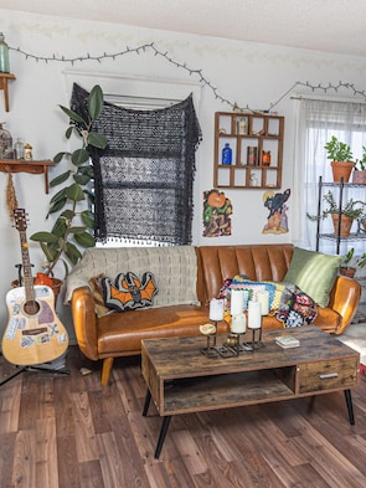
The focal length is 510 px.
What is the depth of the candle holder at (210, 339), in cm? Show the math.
Opposite edges: (207, 321), (210, 358)
Real size ≈ 20.0 cm
Size in pixels = √((210 - 207)² + (358 - 321)²) = 37 px
Depth = focal length × real size / size in pixels = 510 × 20.0 / 37 = 275.7 cm
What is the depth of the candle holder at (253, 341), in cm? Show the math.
Opposite edges: (240, 345), (265, 345)
Real size ≈ 13.7 cm
Size in pixels = 265 - 240 = 25 px
Depth = focal length × real size / size in pixels = 510 × 13.7 / 25 = 279.5 cm
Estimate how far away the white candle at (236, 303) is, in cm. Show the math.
Opposite edges: (238, 289), (237, 314)
Real size ≈ 13.5 cm
Size in pixels = √((238 - 237)² + (314 - 289)²) = 25 px
Depth = focal length × real size / size in pixels = 510 × 13.5 / 25 = 275.4 cm
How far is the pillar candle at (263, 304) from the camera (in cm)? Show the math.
Opposite edges: (263, 289), (263, 316)
Real size ≈ 19.0 cm
Size in pixels = 316 - 289 = 27 px
Depth = focal length × real size / size in pixels = 510 × 19.0 / 27 = 358.9 cm
